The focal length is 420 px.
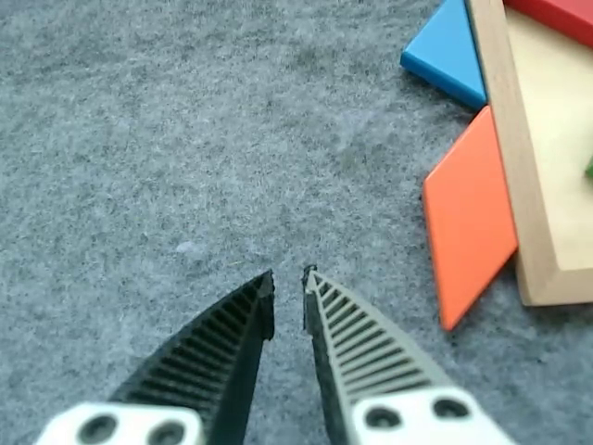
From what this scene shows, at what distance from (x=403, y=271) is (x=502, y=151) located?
0.164ft

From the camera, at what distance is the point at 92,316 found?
0.16 m

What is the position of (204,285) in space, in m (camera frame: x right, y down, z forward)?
(-0.034, 0.023, 0.155)

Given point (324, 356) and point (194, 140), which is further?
point (194, 140)

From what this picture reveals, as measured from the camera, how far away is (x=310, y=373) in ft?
0.47

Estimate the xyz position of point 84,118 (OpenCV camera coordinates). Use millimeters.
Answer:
(-91, -45, 182)

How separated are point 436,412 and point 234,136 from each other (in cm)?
12.2

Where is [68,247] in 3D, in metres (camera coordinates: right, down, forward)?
(-0.093, 0.010, 0.170)

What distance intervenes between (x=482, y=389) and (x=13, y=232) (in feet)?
0.62

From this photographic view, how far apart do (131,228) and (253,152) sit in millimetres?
57

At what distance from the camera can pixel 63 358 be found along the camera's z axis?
6.33 inches

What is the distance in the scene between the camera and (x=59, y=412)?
15.7 cm

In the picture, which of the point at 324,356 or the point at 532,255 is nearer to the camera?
the point at 324,356

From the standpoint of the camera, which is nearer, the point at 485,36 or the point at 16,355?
the point at 485,36

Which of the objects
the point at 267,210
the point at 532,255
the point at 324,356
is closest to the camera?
the point at 324,356

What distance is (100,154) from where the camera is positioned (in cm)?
17.6

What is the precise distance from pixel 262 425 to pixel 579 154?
0.452ft

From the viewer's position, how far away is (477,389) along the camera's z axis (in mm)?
131

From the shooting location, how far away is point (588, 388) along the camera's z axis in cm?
12.5

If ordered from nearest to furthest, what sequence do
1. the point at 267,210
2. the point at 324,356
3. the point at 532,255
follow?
the point at 324,356 → the point at 532,255 → the point at 267,210

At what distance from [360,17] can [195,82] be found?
0.07 metres

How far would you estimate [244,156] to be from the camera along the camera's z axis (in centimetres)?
16.3

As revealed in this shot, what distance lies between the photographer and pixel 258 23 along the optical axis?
175 millimetres
